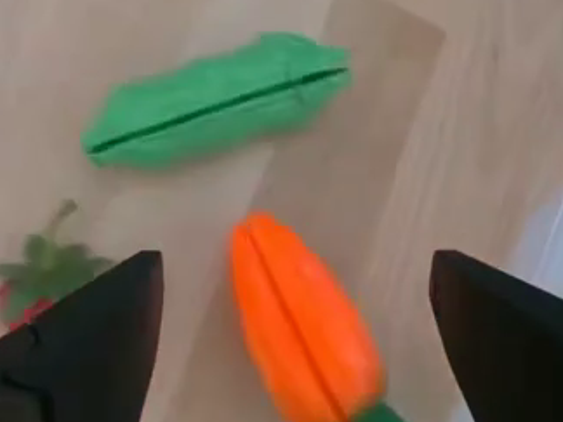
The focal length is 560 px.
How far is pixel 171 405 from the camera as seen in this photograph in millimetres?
196

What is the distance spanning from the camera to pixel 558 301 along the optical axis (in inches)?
3.39

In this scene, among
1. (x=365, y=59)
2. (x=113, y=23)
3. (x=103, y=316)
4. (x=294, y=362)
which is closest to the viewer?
(x=103, y=316)

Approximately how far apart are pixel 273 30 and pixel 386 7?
49mm

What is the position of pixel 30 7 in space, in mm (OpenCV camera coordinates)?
(-92, -75, 197)

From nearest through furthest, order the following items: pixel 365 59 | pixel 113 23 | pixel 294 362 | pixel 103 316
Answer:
pixel 103 316 < pixel 294 362 < pixel 113 23 < pixel 365 59

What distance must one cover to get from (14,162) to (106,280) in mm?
123

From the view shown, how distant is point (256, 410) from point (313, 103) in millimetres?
110

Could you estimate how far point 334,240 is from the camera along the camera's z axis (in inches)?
8.46

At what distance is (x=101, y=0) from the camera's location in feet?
0.667

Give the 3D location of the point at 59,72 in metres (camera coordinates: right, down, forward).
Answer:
(-0.081, -0.051, 0.198)

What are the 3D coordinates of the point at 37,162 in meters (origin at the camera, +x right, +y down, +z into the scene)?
(-0.086, -0.017, 0.193)

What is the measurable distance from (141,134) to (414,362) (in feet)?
0.431

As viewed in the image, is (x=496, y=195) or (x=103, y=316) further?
(x=496, y=195)

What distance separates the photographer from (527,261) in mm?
231

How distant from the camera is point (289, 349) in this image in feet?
0.556

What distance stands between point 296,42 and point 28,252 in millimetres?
117

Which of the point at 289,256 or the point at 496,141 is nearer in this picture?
the point at 289,256

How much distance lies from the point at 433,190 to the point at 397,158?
1.9 cm

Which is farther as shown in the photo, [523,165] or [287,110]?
[523,165]

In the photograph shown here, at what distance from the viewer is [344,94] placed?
0.725 feet

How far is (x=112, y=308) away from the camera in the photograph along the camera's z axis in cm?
8.0

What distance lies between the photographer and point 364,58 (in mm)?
224
